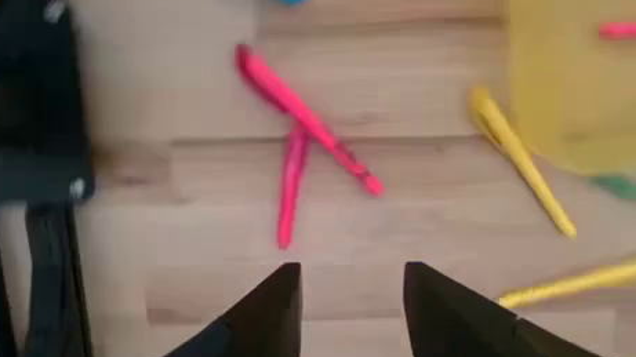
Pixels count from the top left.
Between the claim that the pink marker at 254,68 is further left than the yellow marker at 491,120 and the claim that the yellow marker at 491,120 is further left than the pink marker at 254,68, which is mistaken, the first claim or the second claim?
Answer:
the second claim
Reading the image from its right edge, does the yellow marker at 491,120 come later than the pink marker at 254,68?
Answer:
no
